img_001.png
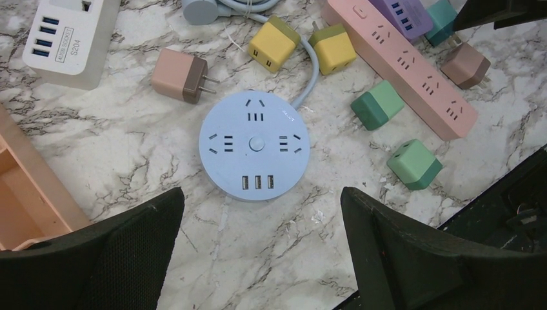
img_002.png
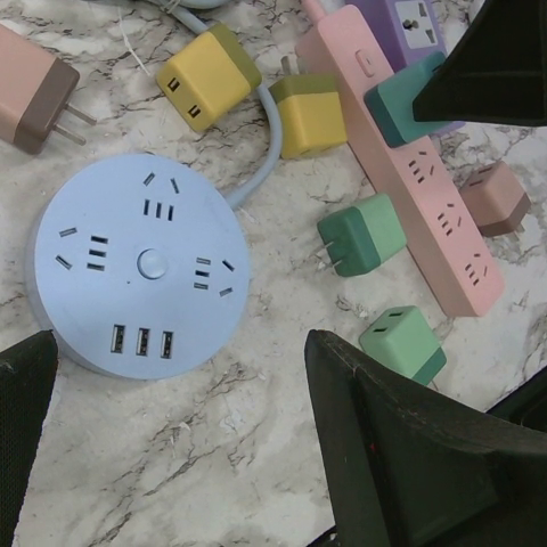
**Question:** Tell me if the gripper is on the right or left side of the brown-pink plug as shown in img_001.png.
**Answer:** right

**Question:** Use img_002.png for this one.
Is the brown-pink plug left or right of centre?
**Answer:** left

